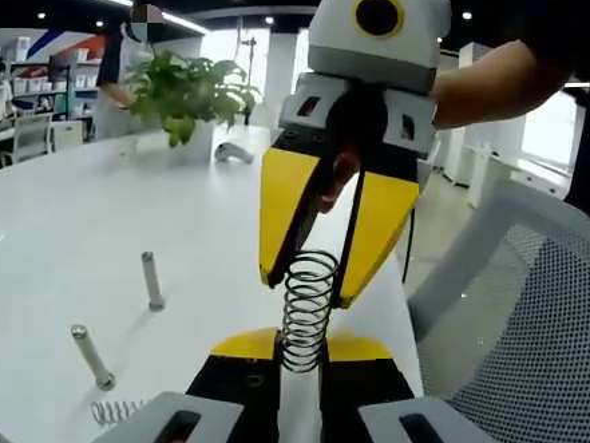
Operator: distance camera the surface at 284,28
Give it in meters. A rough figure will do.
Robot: 4.26 meters
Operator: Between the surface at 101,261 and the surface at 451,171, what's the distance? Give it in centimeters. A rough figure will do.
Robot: 498 centimeters
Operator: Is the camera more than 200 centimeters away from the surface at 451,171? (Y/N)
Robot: Y
